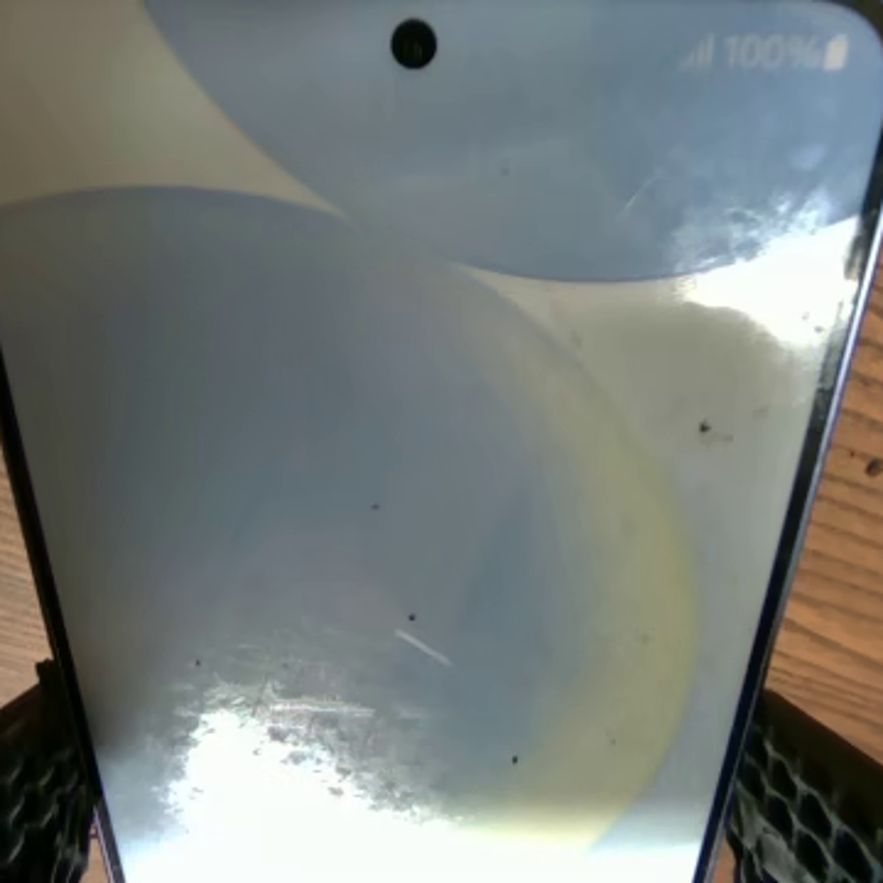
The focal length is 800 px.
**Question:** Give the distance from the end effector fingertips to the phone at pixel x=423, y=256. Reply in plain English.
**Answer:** The gap from the gripper tips to the phone at pixel x=423, y=256 is around 5.8 cm.

